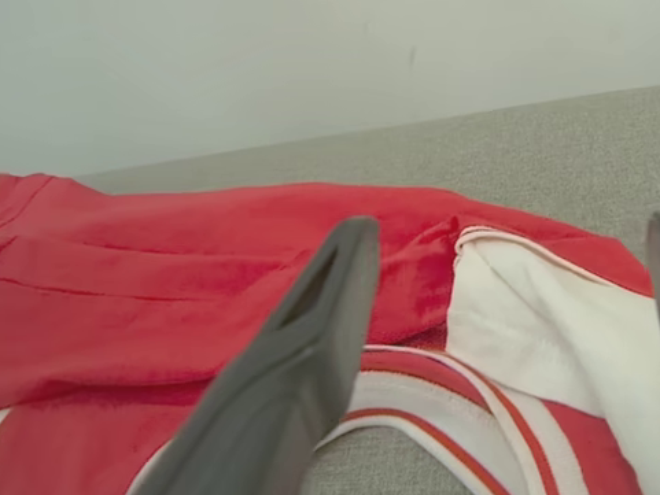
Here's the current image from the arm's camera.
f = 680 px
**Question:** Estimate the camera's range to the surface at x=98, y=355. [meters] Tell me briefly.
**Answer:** From the viewpoint of this photo, the surface at x=98, y=355 is 0.286 meters away.

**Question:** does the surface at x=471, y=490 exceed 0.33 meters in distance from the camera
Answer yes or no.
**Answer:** no

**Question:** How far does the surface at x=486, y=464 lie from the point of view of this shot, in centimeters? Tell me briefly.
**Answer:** From the lens, the surface at x=486, y=464 is about 20.4 centimeters away.

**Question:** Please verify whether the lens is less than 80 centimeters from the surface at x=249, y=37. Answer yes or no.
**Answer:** yes

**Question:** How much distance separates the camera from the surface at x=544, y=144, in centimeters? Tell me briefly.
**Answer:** In camera coordinates, the surface at x=544, y=144 has a depth of 37.0 centimeters.

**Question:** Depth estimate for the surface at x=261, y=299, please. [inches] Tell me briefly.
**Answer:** The surface at x=261, y=299 appears at a camera distance of 10.8 inches.

